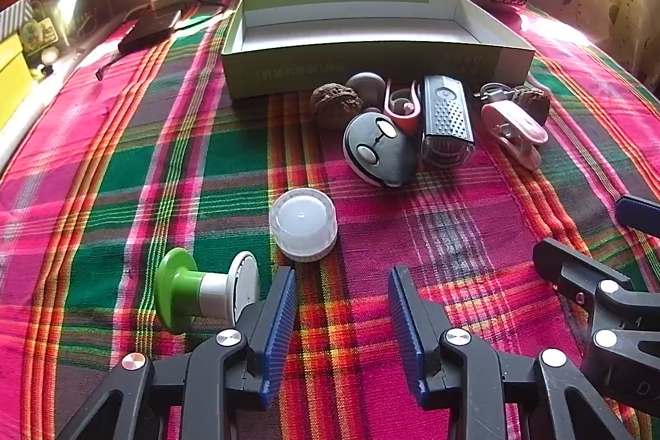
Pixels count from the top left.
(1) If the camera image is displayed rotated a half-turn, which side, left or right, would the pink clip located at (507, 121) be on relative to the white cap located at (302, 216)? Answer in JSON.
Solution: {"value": "left"}
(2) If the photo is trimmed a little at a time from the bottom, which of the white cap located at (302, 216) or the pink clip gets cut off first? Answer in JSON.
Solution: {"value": "the white cap"}
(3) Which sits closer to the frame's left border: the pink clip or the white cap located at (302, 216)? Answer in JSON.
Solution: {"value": "the white cap"}
